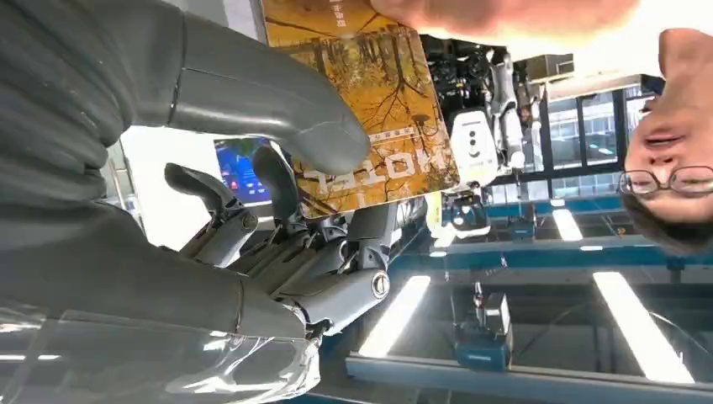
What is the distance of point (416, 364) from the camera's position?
7.165 feet

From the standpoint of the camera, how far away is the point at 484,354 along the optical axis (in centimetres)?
190.5

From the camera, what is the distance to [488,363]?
1.91m

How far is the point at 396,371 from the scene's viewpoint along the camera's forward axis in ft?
7.34

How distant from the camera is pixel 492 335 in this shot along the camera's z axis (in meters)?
1.91

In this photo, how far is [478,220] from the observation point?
6.309 feet

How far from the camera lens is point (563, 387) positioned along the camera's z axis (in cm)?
184.3

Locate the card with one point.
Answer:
[371, 110]

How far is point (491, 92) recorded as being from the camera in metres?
1.91
